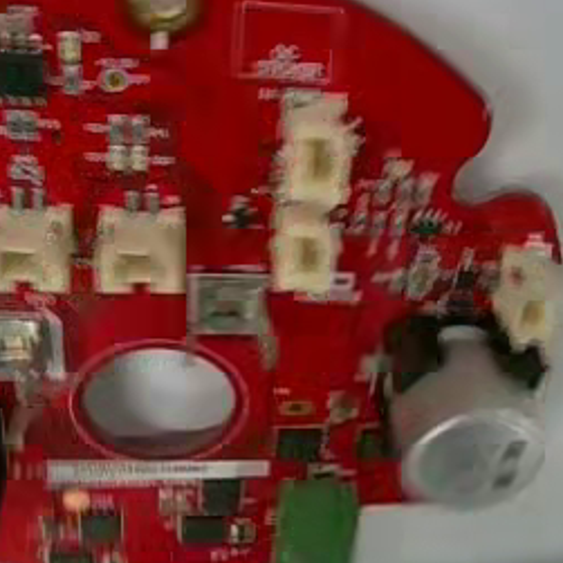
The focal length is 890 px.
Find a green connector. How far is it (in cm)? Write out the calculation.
Location: (315, 532)
Edges: (274, 556), (350, 560)
Span in the image = sqrt((350 - 274)^2 + (560 - 556)^2) = 76 px
Real span ≈ 1.0 cm
Depth = focal length * real span / span in the image = 890 * 1.0 / 76 = 11.7 cm
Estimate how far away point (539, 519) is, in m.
0.128
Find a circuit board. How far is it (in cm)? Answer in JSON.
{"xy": [265, 189], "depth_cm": 8.9}
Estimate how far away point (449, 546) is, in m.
0.130
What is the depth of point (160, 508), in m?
0.118
